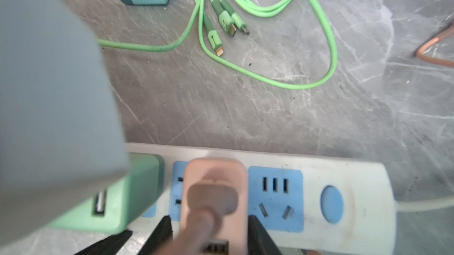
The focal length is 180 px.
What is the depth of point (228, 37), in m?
0.160
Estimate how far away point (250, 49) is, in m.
0.158
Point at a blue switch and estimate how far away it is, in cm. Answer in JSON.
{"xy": [332, 206], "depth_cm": 10.7}
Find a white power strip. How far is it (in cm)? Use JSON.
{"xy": [362, 234], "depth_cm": 10.3}
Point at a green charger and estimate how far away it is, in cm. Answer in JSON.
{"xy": [105, 214], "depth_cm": 6.8}
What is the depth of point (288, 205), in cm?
10.8
